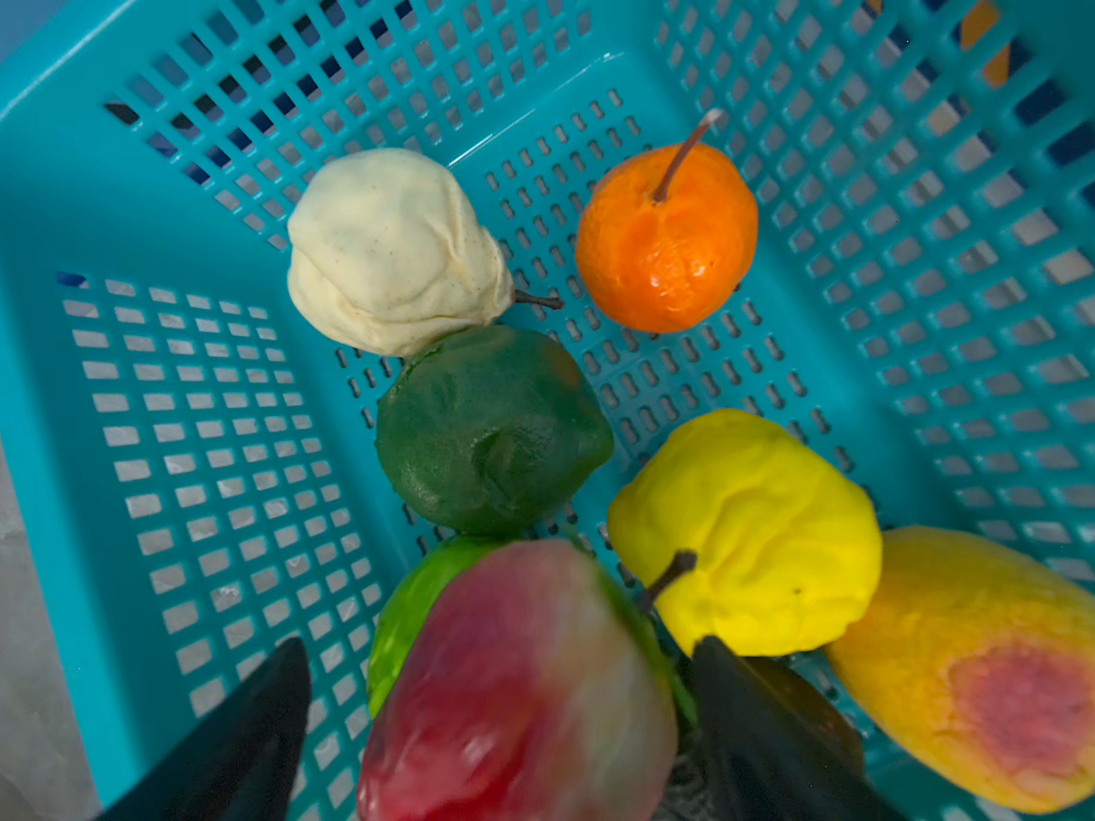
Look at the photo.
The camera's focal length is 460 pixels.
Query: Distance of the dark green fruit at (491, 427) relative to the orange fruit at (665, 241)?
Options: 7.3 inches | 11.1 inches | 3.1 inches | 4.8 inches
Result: 3.1 inches
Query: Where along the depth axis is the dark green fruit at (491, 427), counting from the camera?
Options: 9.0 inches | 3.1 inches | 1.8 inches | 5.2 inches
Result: 5.2 inches
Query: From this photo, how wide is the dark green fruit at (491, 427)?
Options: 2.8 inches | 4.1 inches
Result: 2.8 inches
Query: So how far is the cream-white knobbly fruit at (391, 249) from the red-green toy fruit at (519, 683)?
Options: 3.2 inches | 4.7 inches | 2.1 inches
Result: 4.7 inches
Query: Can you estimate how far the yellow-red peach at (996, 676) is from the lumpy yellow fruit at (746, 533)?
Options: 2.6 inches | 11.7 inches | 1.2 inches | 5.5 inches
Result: 2.6 inches
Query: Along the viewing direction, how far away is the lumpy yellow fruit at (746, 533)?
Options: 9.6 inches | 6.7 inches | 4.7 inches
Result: 4.7 inches
